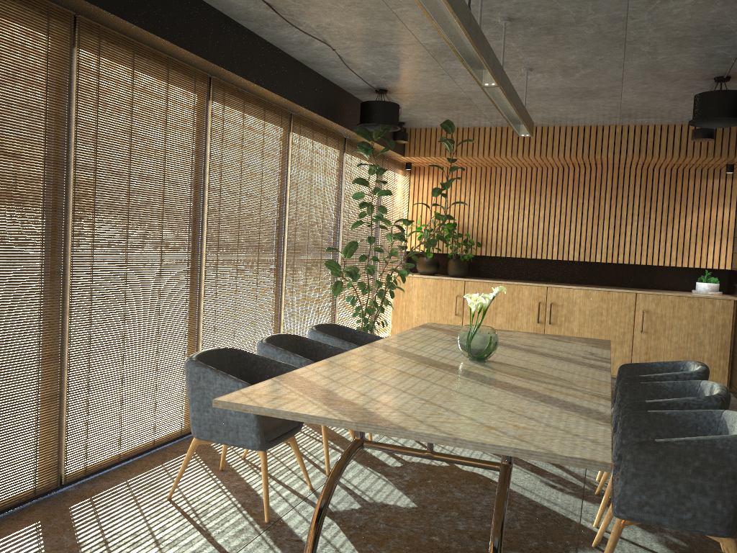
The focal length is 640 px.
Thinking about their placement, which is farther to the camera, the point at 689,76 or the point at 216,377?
the point at 689,76

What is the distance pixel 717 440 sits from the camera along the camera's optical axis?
3.01m

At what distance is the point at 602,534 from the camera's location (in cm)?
374

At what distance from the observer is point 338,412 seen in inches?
117

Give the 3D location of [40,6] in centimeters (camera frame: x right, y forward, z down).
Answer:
(-194, 378, -160)

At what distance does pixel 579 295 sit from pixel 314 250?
4163 mm

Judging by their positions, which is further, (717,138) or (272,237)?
(717,138)

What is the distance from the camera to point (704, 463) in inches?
119

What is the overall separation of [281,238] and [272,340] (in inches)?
73.3

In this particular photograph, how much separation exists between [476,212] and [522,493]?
21.1 feet

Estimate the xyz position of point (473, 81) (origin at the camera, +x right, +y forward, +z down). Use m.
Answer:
(1.11, 6.75, -2.06)

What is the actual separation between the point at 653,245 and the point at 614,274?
72 cm

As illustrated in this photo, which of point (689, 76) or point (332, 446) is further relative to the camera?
point (689, 76)

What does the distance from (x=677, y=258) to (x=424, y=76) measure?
514 cm

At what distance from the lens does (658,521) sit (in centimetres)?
312

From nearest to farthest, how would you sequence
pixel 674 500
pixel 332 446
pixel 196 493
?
pixel 674 500 < pixel 196 493 < pixel 332 446

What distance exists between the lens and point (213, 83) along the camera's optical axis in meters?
5.43

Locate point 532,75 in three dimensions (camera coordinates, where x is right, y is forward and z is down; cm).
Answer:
(164, 641, -201)

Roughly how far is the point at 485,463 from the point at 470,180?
7.58m

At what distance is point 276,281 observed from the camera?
686 cm

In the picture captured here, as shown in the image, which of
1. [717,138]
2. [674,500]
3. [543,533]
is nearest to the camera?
[674,500]

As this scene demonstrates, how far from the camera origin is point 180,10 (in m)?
4.59

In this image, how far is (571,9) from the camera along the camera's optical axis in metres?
4.61
